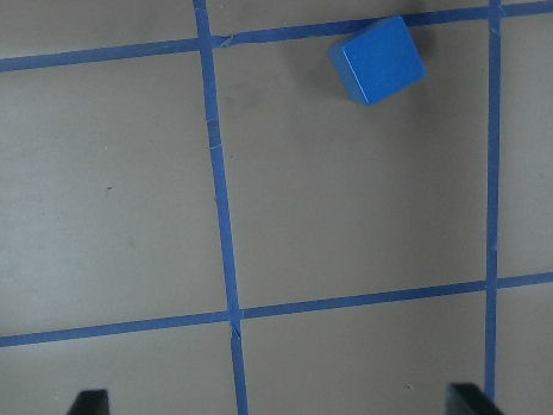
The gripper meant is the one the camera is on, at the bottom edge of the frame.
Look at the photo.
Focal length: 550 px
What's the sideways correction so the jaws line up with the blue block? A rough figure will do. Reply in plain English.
Relative to the jaws, the side-to-side position of the blue block is 9 centimeters right.
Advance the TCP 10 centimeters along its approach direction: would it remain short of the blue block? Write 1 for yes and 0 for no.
1
